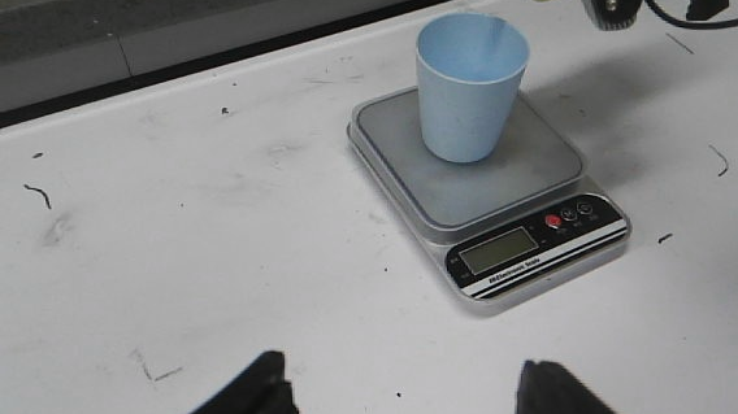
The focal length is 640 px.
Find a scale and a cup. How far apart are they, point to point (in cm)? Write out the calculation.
Scale: at (512, 223), depth ≈ 45.6 cm
Cup: at (472, 55), depth ≈ 45.4 cm
Offset in the image plane ≈ 12.3 cm
Depth offset = 45.6 − 45.4 = 0.2 cm
Total distance = √(offset in the image plane² + depth offset²) = √(12.3² + 0.2²) = 12.3 cm
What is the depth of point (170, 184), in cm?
49.2
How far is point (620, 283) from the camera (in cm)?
45.6
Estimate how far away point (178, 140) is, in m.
0.523
